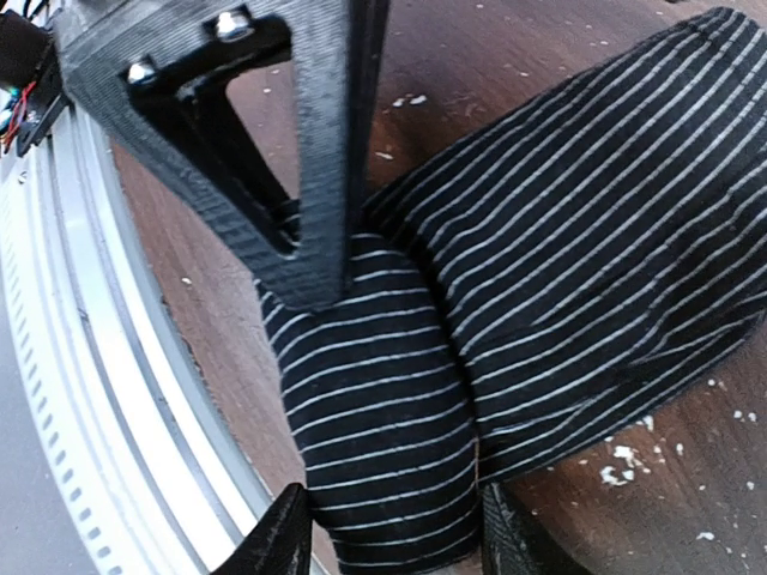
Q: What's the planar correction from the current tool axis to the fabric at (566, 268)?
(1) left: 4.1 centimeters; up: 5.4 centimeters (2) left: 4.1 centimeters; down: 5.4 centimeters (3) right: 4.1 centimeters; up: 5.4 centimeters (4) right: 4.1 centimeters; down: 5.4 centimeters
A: 3
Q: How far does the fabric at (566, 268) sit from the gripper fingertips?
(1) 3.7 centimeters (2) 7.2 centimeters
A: 2
